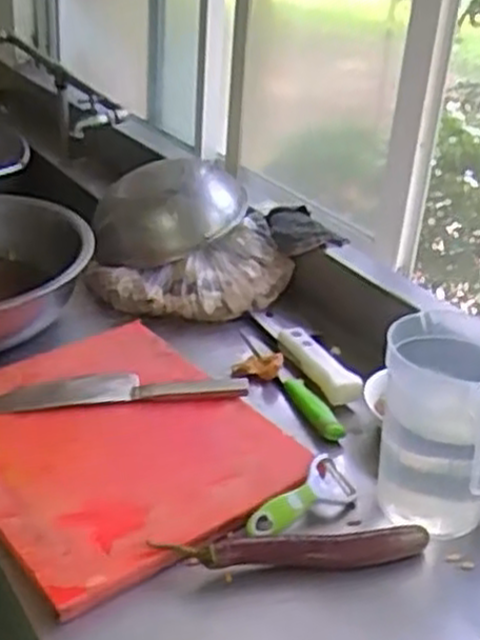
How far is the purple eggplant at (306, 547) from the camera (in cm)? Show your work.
Edges: (150, 547), (426, 529)
Physical span ≈ 27.9 cm
Span in pixels = √((426 - 150)² + (547 - 529)²) = 277 px
Focal length ≈ 830 px
Distance from the camera = focal length · physical span / span in pixels = 830 · 27.9 / 277 = 83.6 cm
